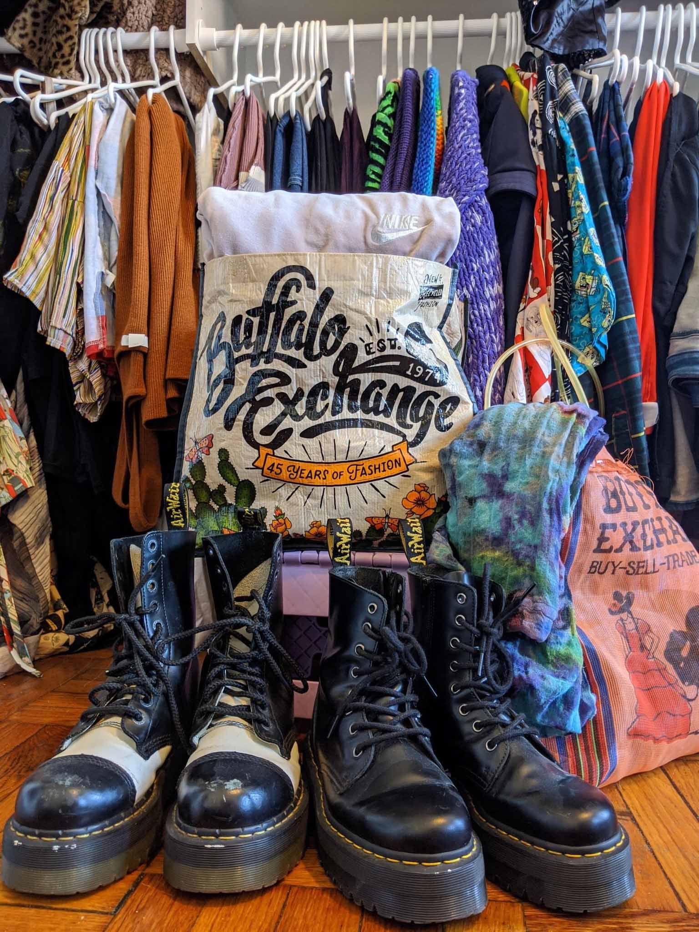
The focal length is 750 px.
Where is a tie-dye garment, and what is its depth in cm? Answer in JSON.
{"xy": [525, 539], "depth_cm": 74.6}
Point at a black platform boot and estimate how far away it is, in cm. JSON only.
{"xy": [241, 734], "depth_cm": 63.5}
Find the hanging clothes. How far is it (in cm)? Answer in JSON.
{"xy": [154, 303], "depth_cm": 102.0}
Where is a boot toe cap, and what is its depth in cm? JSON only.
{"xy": [73, 794], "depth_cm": 56.6}
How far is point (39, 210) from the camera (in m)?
1.055
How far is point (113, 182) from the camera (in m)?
1.057
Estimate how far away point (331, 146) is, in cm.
109.9
